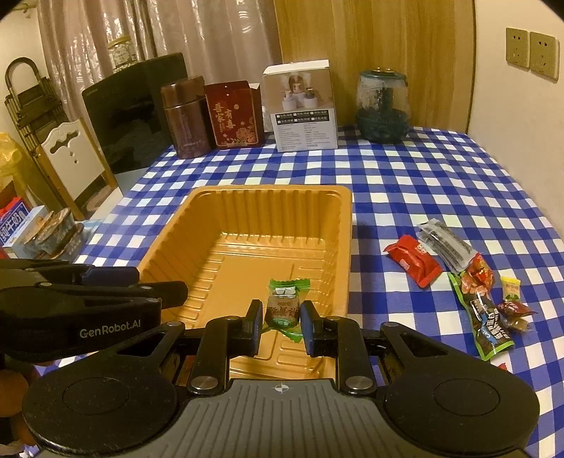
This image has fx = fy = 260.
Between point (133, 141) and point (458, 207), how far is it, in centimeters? 93 centimeters
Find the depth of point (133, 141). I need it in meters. 0.76 meters
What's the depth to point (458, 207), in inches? 13 inches
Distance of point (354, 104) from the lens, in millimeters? 548 millimeters
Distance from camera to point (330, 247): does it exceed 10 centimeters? yes
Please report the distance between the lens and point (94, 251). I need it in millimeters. 369 millimeters
